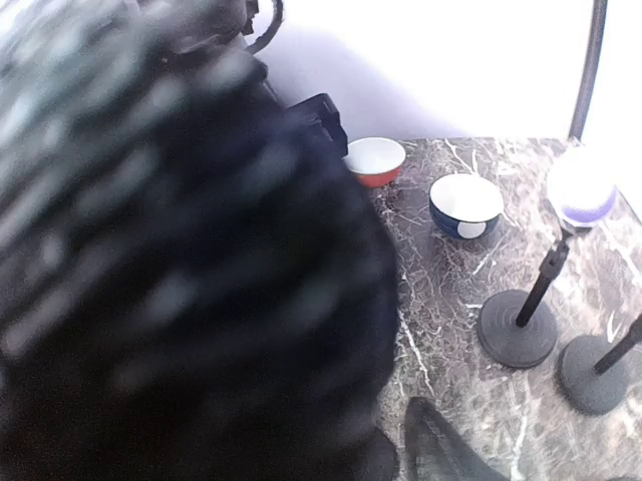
the surface at (404, 323) further from lens than the surface at (265, 18)
(yes/no)
No

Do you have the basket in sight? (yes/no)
No

Estimate depth: the surface at (550, 303). (Unit: mm) Leave out the unit.
392

